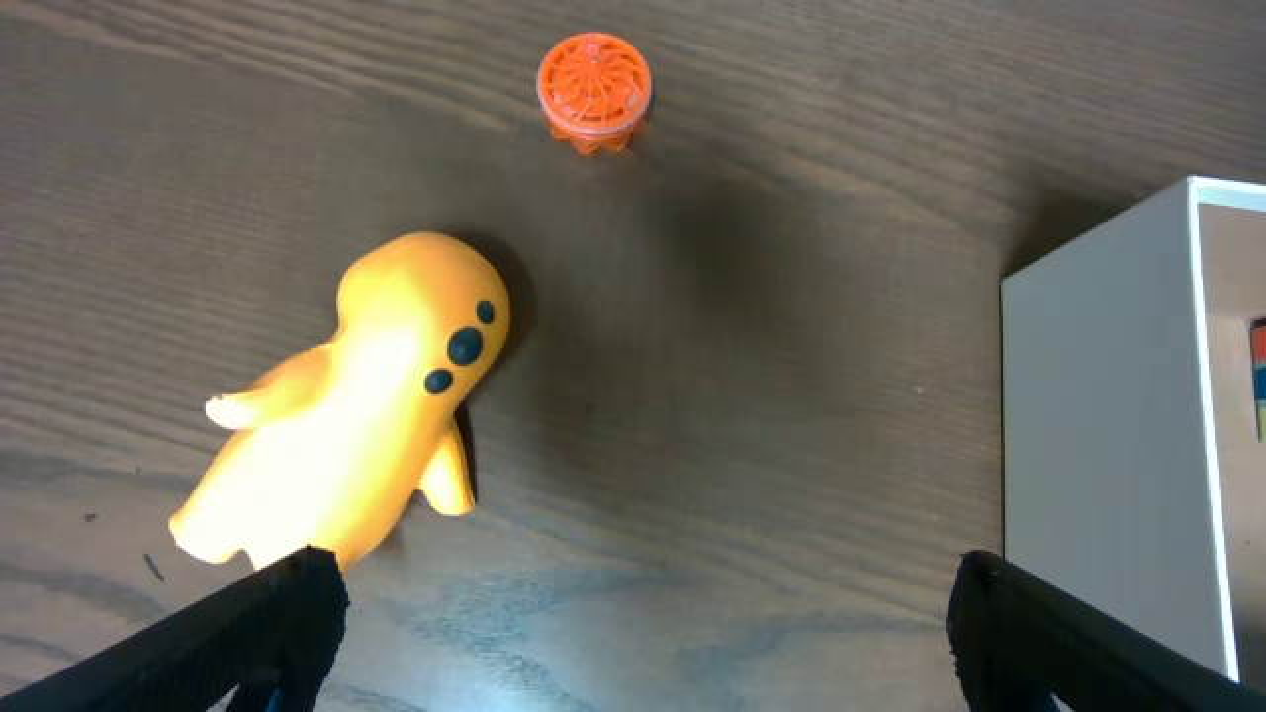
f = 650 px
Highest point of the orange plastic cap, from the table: 1 inch
